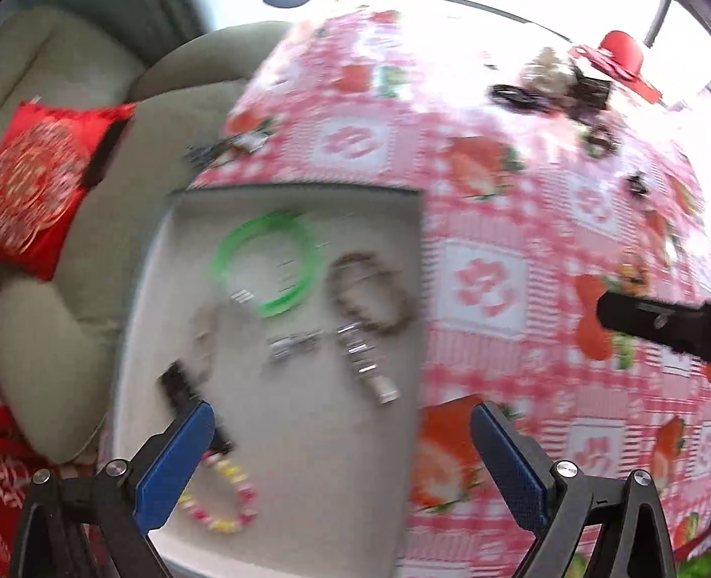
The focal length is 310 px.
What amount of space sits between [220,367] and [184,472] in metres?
0.13

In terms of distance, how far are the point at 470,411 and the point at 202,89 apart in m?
0.65

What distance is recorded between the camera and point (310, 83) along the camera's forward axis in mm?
310

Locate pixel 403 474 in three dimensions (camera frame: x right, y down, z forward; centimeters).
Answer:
(3.2, 11.8, 17.2)

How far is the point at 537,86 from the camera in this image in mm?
292

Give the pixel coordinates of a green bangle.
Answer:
(266, 262)

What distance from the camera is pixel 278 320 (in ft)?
0.68

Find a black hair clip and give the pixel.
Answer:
(188,402)

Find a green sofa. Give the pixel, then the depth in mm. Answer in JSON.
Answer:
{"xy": [122, 192], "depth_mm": 386}

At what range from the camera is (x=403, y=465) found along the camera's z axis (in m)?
0.17

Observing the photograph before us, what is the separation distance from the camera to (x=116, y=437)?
0.15 metres

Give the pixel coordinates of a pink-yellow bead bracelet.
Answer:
(223, 503)

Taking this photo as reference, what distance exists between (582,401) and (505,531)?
0.377 ft

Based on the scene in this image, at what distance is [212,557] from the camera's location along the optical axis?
0.14 metres

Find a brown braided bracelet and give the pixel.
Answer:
(371, 297)

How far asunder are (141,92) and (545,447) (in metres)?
1.02

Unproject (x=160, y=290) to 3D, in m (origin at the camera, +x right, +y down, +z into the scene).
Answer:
(-0.157, -0.002, 0.215)

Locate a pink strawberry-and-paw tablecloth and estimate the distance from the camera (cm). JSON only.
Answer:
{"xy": [540, 272], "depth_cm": 21.9}

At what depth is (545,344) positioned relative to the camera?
200 mm

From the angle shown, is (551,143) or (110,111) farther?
(110,111)

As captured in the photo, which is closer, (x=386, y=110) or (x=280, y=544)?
(x=280, y=544)

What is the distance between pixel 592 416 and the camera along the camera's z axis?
0.18 meters
